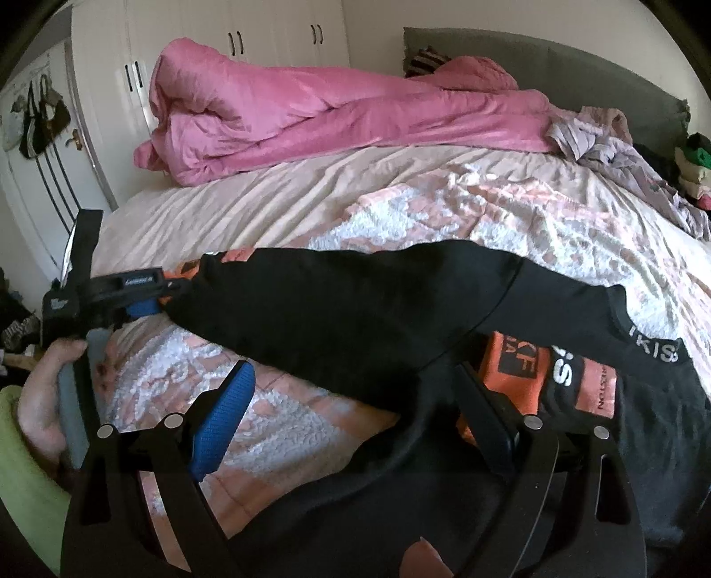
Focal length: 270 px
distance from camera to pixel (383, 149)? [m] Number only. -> 0.604
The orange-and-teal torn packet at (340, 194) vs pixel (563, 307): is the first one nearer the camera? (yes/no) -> No orange-and-teal torn packet in this image.
